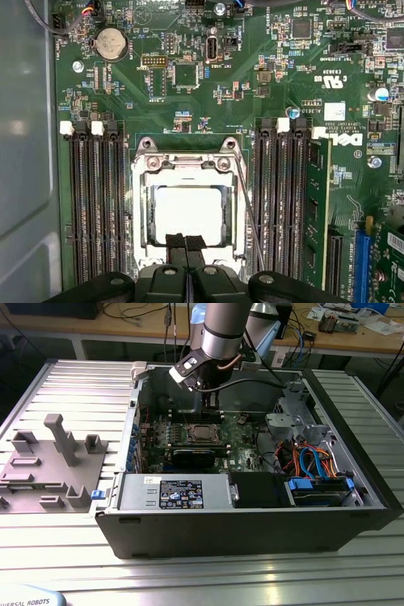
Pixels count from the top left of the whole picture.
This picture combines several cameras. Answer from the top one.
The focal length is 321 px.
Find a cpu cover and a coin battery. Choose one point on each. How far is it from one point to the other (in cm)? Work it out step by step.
Cpu cover: pixel (187, 161), depth ≈ 21.0 cm
Coin battery: pixel (110, 44), depth ≈ 20.7 cm
Difference across the image ≈ 9.1 cm
Depth difference = 21.0 − 20.7 = 0.3 cm
Distance = √(difference across the image² + depth difference²) = √(9.1² + 0.3²) = 9.1 cm
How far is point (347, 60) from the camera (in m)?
0.202
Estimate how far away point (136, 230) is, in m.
0.220
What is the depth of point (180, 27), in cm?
20.9
